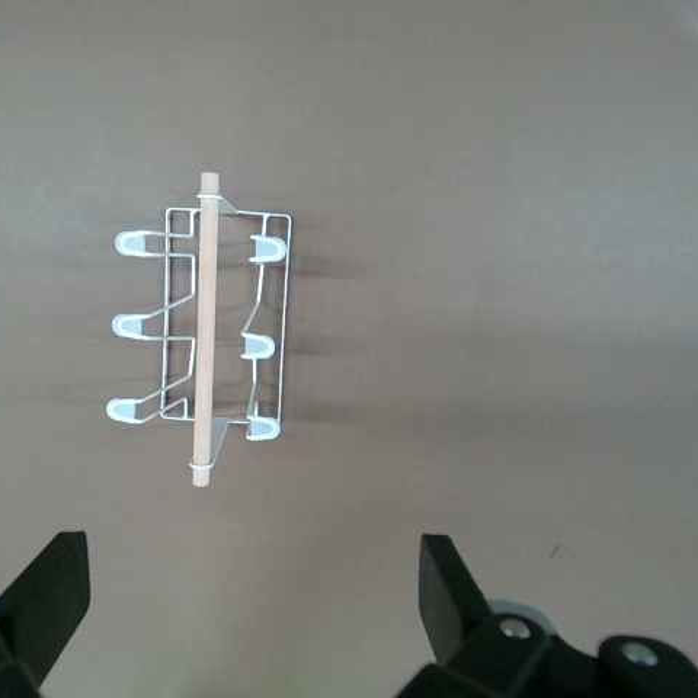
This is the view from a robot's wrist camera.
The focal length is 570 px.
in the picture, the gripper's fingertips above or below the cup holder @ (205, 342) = below
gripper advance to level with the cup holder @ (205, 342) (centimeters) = 28.9
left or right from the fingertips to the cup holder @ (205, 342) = left
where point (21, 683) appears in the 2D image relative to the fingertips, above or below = below
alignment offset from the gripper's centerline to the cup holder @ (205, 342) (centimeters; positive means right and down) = -5.7, -4.7
